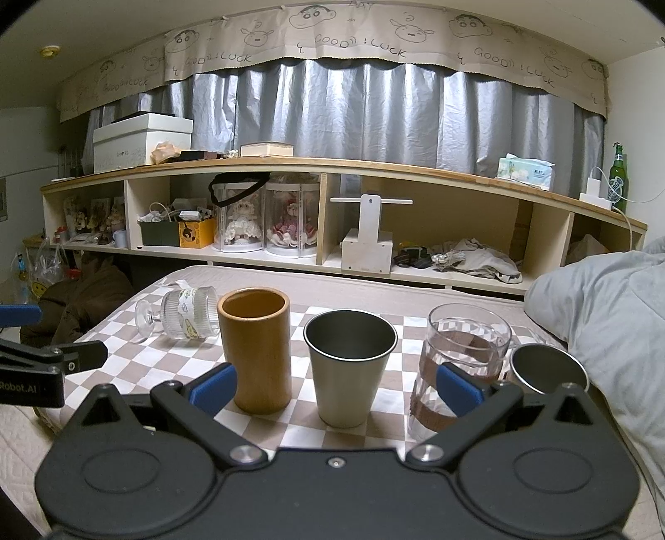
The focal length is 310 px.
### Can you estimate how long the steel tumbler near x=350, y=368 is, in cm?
11.6cm

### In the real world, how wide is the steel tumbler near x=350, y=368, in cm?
6.8cm

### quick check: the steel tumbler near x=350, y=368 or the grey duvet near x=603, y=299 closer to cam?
The steel tumbler

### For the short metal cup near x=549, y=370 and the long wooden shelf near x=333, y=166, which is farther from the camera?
The long wooden shelf

